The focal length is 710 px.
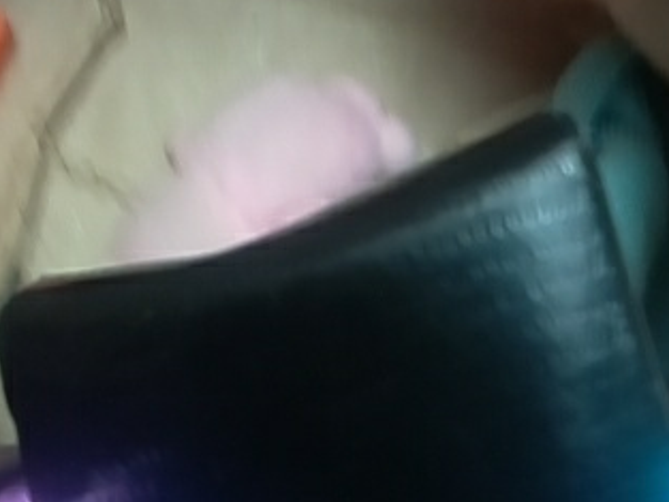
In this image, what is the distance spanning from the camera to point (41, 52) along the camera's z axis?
175 millimetres

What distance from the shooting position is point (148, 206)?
0.505 feet

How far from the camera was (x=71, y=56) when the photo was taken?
0.18m

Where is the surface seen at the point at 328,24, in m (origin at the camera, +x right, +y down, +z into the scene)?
(-0.002, -0.060, 0.186)

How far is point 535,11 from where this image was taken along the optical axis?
0.19 meters

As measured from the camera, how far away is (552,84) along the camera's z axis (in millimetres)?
191

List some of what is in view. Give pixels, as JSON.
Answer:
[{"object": "black box", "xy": [345, 424]}]

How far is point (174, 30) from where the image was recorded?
0.18 metres

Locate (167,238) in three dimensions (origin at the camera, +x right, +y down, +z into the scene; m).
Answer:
(-0.035, -0.003, 0.149)

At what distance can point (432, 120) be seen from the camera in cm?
18.7

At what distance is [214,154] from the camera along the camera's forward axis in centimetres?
15.2
